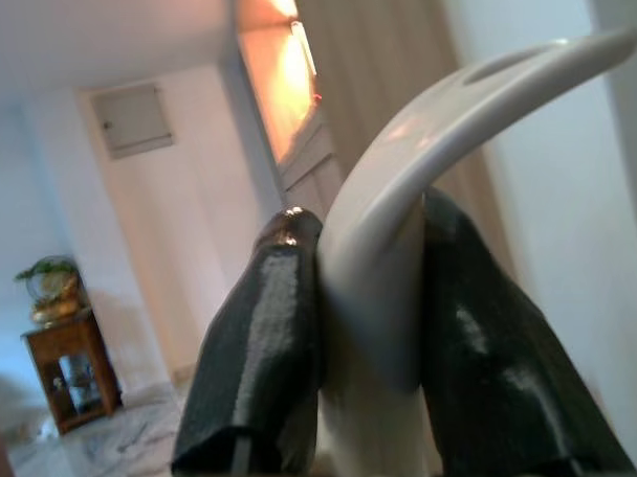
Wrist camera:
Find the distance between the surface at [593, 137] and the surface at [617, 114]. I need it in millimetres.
Around 63 mm.
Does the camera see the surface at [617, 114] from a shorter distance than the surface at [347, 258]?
No
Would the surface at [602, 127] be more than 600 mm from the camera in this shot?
Yes
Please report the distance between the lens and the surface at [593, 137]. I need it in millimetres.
I'd estimate 858 mm.
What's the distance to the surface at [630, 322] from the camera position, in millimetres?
Around 904 mm.
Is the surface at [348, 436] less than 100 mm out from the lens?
Yes
